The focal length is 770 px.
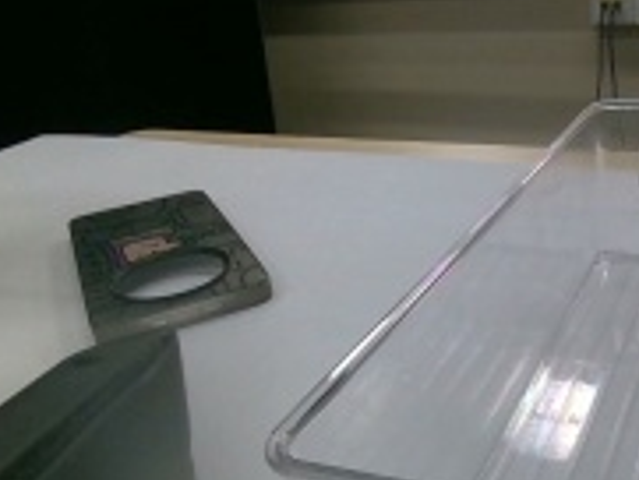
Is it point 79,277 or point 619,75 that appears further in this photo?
point 619,75

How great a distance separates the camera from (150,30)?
1582 millimetres

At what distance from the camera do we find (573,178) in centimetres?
29.8

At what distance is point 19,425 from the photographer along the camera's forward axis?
72mm

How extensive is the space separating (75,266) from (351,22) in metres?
1.411

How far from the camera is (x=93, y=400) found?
0.076m

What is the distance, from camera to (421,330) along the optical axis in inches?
7.36

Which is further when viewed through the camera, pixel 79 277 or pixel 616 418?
pixel 79 277

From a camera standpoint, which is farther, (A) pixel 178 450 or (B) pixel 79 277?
(B) pixel 79 277

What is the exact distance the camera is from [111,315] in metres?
0.356

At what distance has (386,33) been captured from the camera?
5.649 ft

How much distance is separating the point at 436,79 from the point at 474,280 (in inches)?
60.91

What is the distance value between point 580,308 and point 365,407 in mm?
171

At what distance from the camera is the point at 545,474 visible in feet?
0.722

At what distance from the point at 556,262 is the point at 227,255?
0.175 meters

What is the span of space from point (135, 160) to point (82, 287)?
257mm

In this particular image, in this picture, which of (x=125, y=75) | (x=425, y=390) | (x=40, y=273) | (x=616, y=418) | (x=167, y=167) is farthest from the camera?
(x=125, y=75)

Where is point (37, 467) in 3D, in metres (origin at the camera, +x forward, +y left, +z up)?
(0.067, 0.022, -0.019)

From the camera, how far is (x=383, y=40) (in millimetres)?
1731

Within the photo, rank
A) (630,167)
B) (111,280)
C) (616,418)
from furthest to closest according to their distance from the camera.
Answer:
(111,280), (630,167), (616,418)

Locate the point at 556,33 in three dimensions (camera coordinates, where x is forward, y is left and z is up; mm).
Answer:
(1518, -477, 419)

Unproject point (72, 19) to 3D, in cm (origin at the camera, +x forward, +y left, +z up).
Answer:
(155.1, 42.9, 39.5)

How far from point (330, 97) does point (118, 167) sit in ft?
4.208
